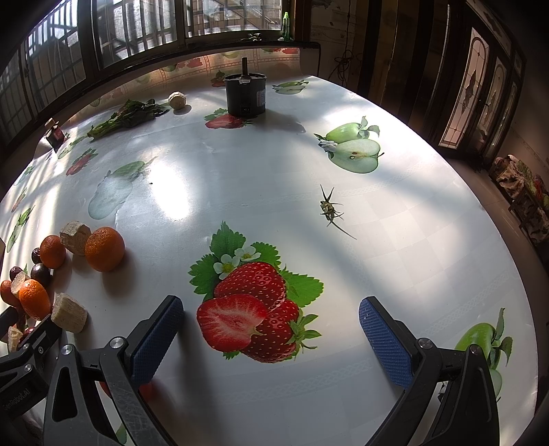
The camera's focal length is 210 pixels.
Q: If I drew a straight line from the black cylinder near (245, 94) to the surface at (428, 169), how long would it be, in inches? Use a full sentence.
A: The distance separating the black cylinder near (245, 94) and the surface at (428, 169) is roughly 9.5 inches.
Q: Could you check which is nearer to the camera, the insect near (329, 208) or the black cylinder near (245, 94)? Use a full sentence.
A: Comparing the insect near (329, 208) and the black cylinder near (245, 94), the smaller distance from the camera belongs to the insect.
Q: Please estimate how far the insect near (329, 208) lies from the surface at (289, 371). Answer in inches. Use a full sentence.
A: The real-world distance between the insect near (329, 208) and the surface at (289, 371) is approximately 4.6 inches.
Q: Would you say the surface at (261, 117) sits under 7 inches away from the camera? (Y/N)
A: N
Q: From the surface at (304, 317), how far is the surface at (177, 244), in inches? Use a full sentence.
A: A string stretched from the surface at (304, 317) to the surface at (177, 244) would measure 3.8 inches.
